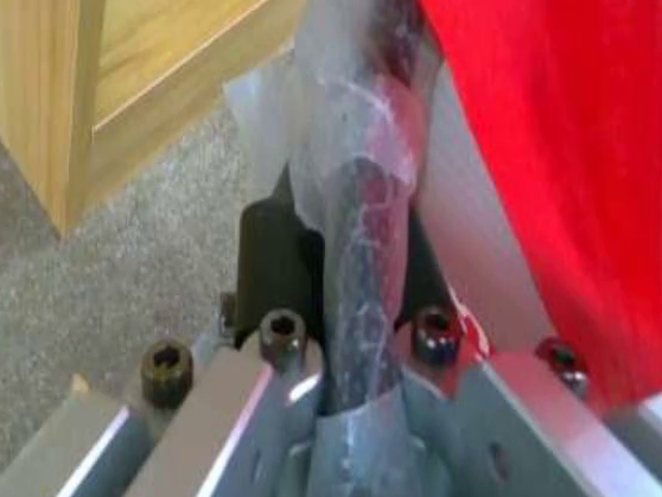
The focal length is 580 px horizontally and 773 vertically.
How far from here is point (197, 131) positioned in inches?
17.78

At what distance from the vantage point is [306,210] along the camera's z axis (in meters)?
0.12

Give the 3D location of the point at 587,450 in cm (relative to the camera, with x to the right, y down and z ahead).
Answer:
(3.2, 1.9, 7.9)

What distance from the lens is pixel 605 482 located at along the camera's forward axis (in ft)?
0.25

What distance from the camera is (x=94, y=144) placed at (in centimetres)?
32.9

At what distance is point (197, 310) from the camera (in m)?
0.41

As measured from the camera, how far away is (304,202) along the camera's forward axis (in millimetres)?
124

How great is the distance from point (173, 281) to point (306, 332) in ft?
1.04

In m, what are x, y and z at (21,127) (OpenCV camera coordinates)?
(-0.194, -0.057, 0.341)

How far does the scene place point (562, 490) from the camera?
0.256ft

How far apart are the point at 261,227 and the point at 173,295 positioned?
0.976 ft

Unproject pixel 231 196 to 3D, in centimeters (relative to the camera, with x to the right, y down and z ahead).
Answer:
(-7.8, -3.1, 44.9)

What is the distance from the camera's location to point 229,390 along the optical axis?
8.4 cm

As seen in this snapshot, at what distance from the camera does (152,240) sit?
0.41 meters

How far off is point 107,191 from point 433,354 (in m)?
0.34

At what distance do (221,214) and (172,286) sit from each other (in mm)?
60
